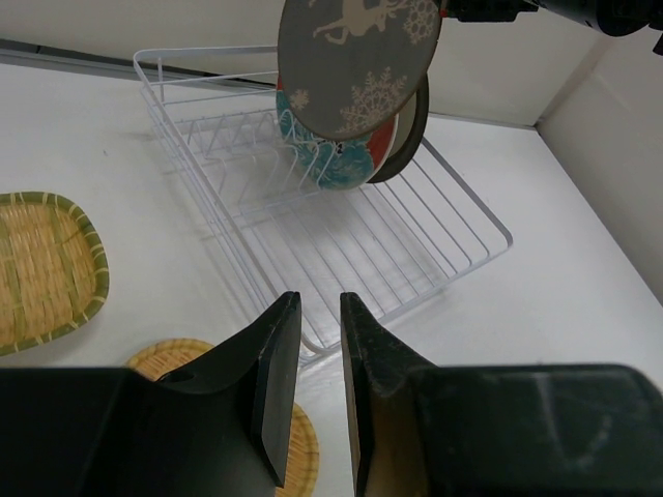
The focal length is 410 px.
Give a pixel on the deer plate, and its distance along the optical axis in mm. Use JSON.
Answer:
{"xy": [357, 63], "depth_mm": 395}

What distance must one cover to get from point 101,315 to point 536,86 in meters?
0.932

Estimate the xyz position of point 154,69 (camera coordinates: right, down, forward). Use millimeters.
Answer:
(-276, -283, 616)

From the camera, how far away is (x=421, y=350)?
489mm

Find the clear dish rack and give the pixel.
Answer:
[415, 242]

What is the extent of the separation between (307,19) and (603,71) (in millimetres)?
728

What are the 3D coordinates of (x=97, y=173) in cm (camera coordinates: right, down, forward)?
(-28.2, -9.6, 47.8)

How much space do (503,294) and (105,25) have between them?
68.9cm

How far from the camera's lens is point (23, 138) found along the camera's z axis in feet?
1.546

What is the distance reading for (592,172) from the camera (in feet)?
2.837

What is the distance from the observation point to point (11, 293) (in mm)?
367

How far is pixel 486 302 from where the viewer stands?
1.870ft

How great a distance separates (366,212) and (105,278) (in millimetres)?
348

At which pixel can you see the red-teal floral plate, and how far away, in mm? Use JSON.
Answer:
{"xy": [346, 161], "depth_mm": 502}

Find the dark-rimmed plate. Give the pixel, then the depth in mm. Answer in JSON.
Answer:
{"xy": [413, 129], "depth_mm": 475}

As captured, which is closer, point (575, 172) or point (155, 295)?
point (155, 295)

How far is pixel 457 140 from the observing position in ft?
2.601

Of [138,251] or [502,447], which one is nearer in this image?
[502,447]

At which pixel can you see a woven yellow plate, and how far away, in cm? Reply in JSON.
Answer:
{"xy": [171, 358], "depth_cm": 37.1}

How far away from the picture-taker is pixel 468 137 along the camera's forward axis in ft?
2.663

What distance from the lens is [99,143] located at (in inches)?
19.86

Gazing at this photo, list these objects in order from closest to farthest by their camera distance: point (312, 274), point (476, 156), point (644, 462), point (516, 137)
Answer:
point (644, 462) → point (312, 274) → point (476, 156) → point (516, 137)
